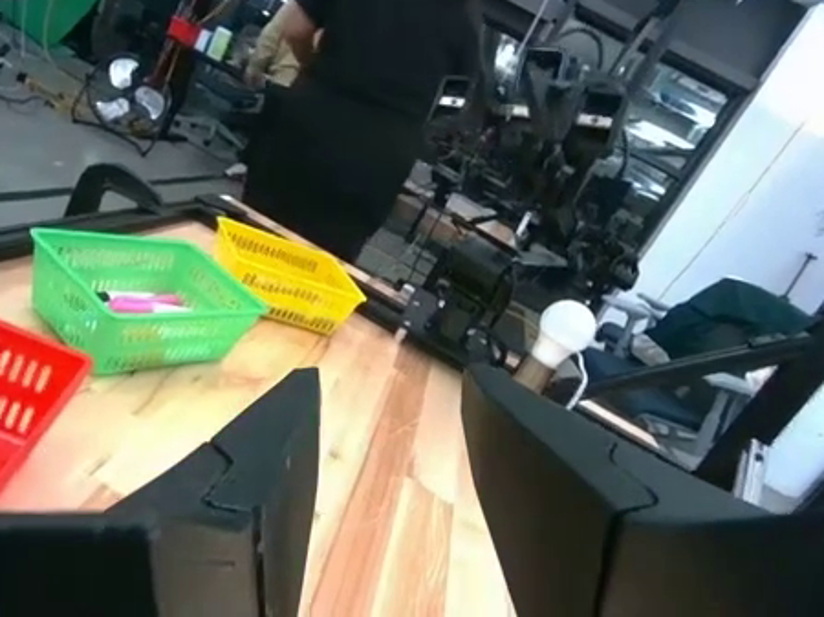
**What is the separation between the fingertips and the green basket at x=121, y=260? Use a full sentence.**
Measured from the fingertips, the green basket is 16.5 inches away.

